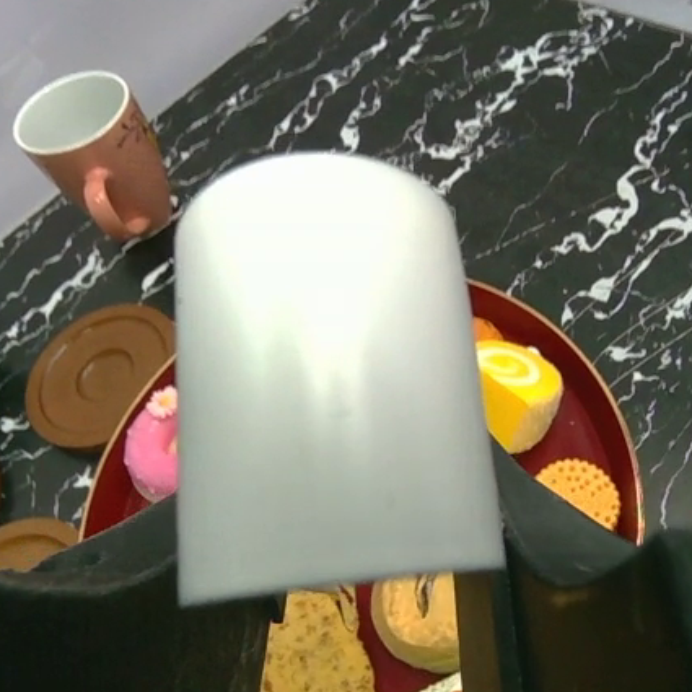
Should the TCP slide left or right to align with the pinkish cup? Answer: left
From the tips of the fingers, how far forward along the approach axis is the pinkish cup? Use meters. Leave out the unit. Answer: 0.313
